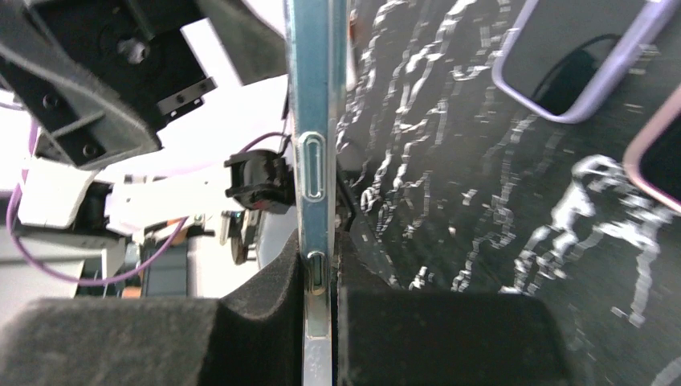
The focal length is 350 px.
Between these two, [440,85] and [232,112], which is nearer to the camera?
[440,85]

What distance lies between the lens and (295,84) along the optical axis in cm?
7.1

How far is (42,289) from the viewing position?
8.319ft

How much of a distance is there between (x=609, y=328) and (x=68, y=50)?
0.340 m

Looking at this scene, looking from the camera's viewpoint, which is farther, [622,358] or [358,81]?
[358,81]

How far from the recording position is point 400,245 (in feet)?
1.222

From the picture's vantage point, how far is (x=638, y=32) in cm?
17.1

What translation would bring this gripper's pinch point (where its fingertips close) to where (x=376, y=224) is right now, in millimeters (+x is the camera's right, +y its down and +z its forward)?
(50, 16, 271)

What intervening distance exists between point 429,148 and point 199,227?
1428mm

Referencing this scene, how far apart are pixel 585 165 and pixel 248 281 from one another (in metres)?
0.206

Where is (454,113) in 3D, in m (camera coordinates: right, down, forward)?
(0.099, -0.072, 0.302)

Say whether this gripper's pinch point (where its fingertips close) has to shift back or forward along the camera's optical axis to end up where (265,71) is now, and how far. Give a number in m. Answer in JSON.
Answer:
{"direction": "forward", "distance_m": 0.081}

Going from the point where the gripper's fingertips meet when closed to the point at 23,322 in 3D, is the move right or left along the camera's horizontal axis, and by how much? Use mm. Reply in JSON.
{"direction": "left", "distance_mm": 22}

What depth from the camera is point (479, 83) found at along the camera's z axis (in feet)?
0.908

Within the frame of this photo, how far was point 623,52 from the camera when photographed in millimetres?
176

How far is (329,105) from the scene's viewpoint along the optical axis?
74 millimetres

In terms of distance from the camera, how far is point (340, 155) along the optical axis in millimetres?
522

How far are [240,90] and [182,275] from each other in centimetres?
211.8

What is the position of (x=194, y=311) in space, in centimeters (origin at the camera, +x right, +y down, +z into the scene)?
(-1.4, 1.1, 3.3)

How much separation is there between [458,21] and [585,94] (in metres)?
0.149

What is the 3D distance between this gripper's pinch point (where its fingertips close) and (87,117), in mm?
138

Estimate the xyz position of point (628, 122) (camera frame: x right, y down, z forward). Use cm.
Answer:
(15.3, -3.9, 18.3)

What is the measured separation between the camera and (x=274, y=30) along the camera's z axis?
21.0 cm

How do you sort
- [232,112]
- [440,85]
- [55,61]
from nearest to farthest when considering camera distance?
[55,61] → [440,85] → [232,112]

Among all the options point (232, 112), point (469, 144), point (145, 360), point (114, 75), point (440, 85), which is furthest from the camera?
point (232, 112)

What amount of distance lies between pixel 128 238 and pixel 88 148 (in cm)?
40.0

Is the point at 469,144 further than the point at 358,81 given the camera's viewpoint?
No
